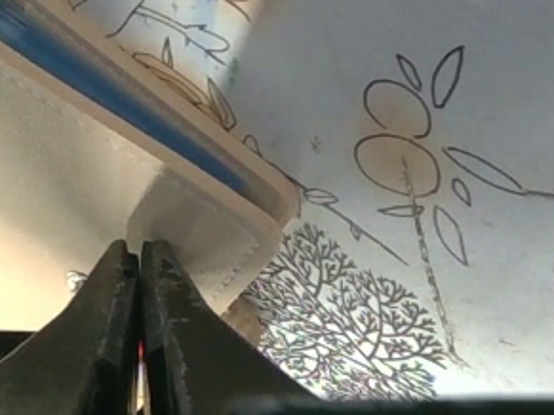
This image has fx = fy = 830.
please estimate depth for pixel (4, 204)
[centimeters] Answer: about 16.5 cm
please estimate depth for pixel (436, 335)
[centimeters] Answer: about 14.1 cm
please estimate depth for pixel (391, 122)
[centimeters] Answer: about 11.5 cm
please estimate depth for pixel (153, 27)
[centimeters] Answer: about 12.7 cm
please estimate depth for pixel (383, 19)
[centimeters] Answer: about 10.3 cm
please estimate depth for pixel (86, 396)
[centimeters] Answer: about 7.9 cm
